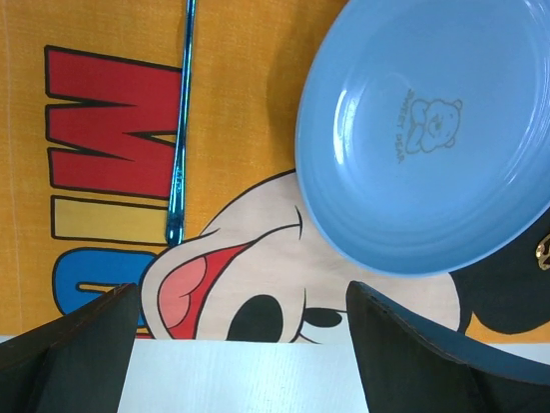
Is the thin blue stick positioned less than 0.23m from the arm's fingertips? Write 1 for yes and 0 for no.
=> 1
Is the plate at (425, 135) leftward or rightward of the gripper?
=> right
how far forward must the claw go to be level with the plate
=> 0.131m
